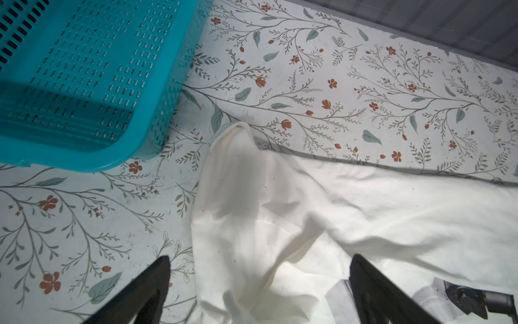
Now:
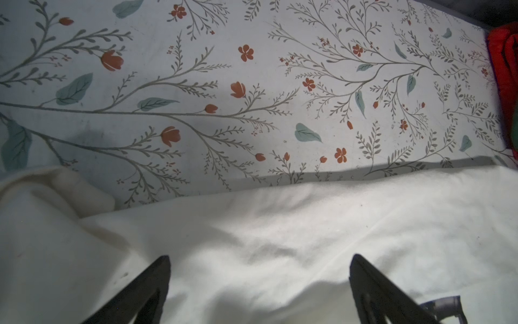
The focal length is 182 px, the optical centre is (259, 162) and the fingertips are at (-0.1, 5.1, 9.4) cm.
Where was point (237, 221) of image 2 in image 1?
[324, 178]
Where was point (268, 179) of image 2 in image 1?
[342, 161]
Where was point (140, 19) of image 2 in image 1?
[275, 62]
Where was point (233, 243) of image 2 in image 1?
[322, 188]
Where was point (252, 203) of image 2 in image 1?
[334, 170]
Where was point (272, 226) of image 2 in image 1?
[346, 188]
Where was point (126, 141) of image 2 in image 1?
[263, 123]
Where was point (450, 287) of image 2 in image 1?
[501, 284]
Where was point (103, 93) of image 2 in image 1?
[255, 97]
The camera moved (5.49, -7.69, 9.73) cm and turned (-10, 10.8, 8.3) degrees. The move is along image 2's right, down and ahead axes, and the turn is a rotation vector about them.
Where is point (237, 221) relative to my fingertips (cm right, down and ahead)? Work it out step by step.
In image 1: (324, 178)
Lens distortion: small
With the camera's turn undone = (324, 178) rotated by (10, -10.8, -8.3) degrees = (287, 139)
Disparity in y = 139 - 221 = -82 px
Pixels from centre = 139 - 162 = -23 px
Depth = (focal length * move down - pixels from centre * move ahead) / disparity = (182 * (-7.69) - (-23) * 9.73) / (-82) = (-1399.58 - (-223.79)) / (-82) = -1175.79 / (-82) = 14.3 cm
Right of the camera ~ -1.7 cm
Down from the camera ~ 4.4 cm
From the fingertips = (right, down, depth) - fingertips = (-1.7, 4.4, 14.3) - (-0.1, 5.1, 9.4) = (-1.6, -0.7, 4.9) cm
Would the fingertips close on that exact spot? no
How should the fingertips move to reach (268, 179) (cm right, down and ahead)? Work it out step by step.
In image 1: (342, 161)
Lens distortion: small
With the camera's turn undone = (342, 161) rotated by (10, -10.8, -8.3) degrees = (302, 121)
Disparity in y = 121 - 179 = -58 px
Pixels from centre = 121 - 162 = -41 px
Depth = (focal length * move down - pixels from centre * move ahead) / disparity = (182 * (-7.69) - (-41) * 9.73) / (-58) = (-1399.58 - (-398.93)) / (-58) = -1000.65 / (-58) = 17.3 cm
Right of the camera = (x - centre x) * depth / focal length = (268 - 259) * 17.3 / 182 = 0.9 cm
Down from the camera = (y - centre y) * depth / focal length = (179 - 162) * 17.3 / 182 = 1.6 cm
From the fingertips = (right, down, depth) - fingertips = (0.9, 1.6, 17.3) - (-0.1, 5.1, 9.4) = (1.0, -3.5, 7.9) cm
Would the fingertips close on that exact spot? no
